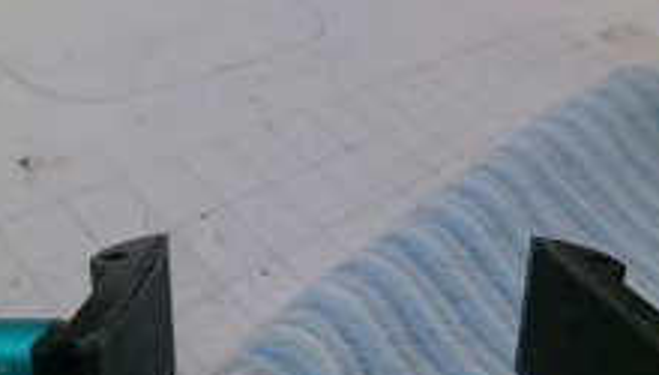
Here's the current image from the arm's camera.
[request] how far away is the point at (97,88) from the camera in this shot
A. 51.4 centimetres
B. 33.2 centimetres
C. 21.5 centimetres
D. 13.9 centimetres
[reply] C. 21.5 centimetres
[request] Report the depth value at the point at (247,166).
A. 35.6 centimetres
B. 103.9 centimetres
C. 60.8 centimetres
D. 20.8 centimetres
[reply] D. 20.8 centimetres
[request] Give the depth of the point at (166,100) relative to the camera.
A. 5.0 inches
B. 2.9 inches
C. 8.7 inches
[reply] C. 8.7 inches
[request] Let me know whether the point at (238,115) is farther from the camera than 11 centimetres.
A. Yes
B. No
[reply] A. Yes
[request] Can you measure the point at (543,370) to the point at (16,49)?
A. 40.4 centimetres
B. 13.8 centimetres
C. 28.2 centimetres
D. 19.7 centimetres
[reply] D. 19.7 centimetres
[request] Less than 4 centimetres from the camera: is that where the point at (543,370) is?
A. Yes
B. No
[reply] B. No
